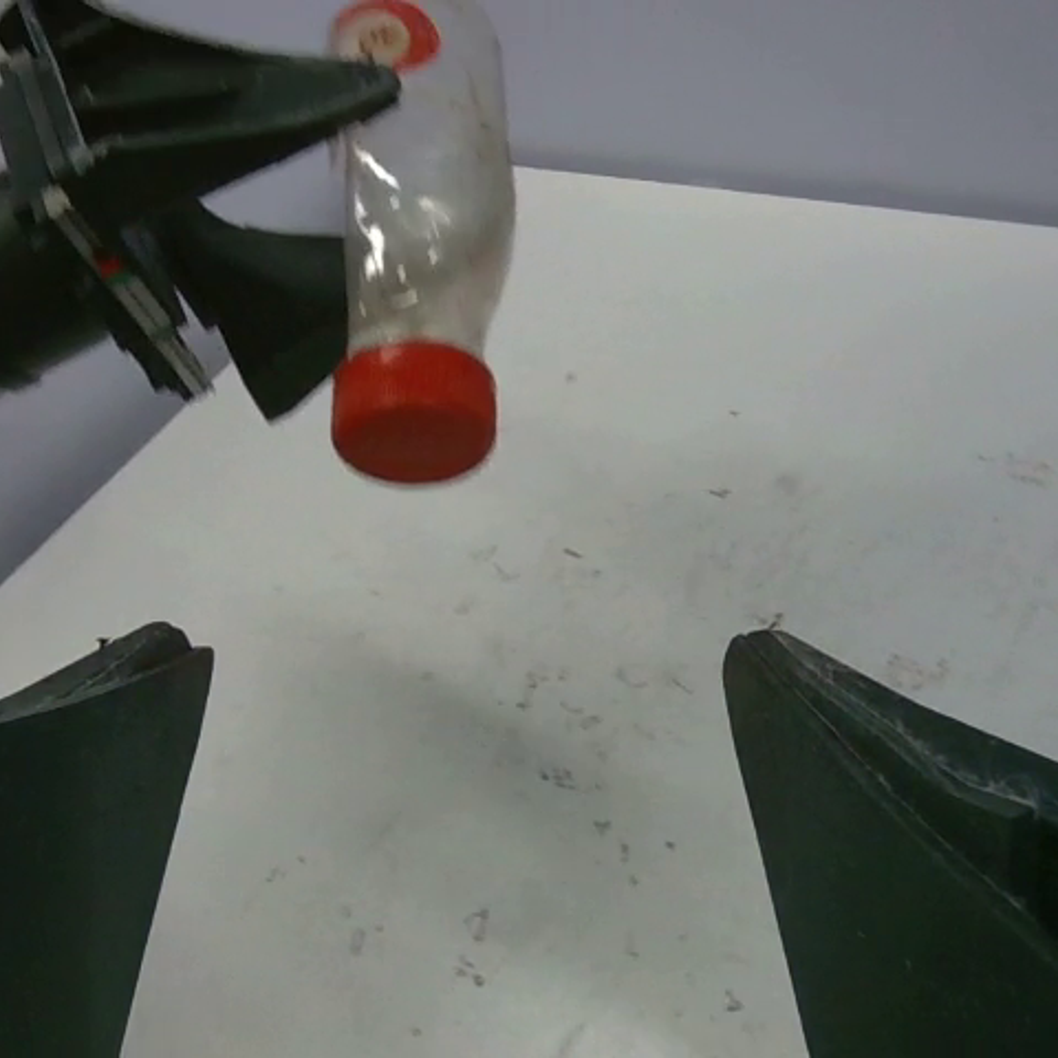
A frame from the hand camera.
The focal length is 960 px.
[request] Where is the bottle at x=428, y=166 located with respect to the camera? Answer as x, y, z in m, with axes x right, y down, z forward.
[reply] (-0.013, -0.090, 0.239)
